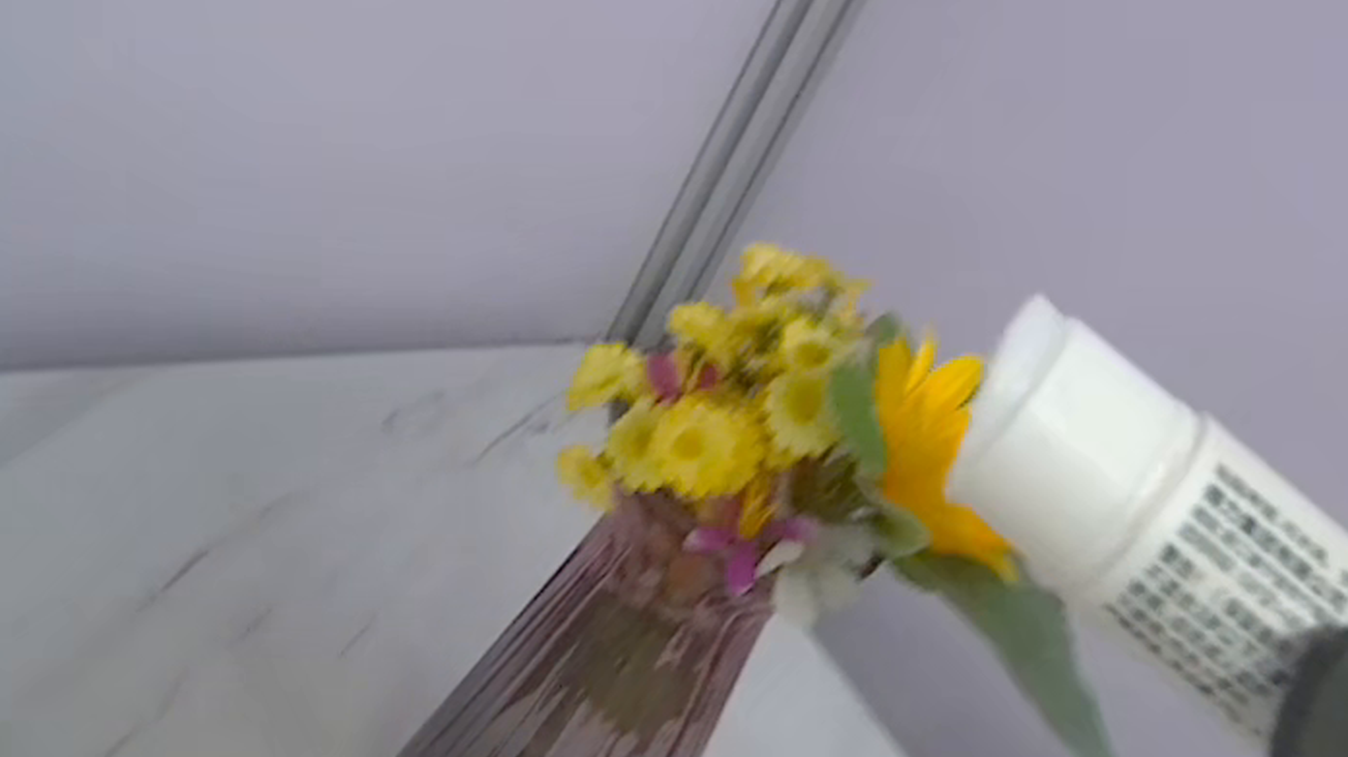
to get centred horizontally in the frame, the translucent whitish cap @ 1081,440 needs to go left.
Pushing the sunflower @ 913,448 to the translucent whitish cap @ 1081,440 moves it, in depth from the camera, closer
